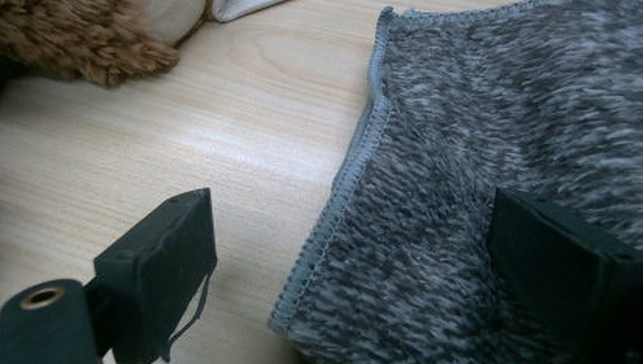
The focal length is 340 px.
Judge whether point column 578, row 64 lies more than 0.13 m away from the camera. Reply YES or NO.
NO
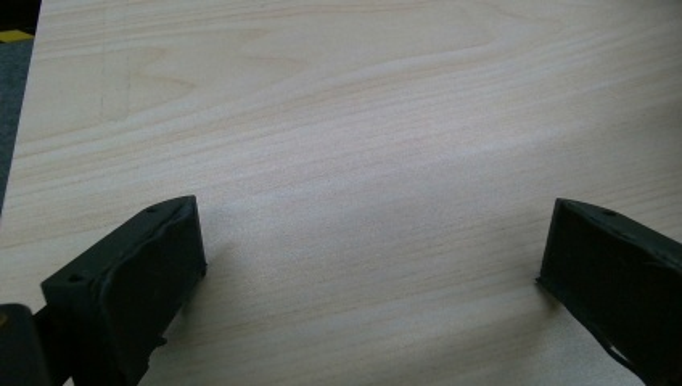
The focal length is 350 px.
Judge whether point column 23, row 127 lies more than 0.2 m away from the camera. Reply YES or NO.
NO
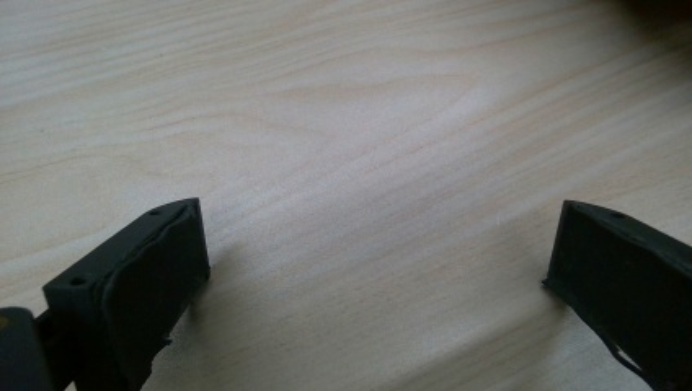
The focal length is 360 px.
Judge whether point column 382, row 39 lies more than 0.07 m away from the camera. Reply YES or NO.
YES
